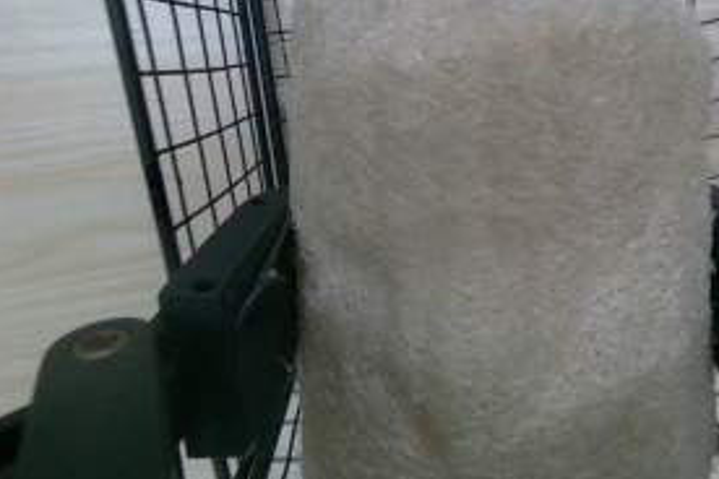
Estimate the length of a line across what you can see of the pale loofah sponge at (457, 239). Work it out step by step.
True size ≈ 5.6 cm
Opposite edges: (300, 243), (709, 234)
Size in pixels = √((709 - 300)² + (243 - 234)²) = 409 px
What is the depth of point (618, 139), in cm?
6.8
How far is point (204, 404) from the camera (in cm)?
6.7
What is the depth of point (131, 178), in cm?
17.3
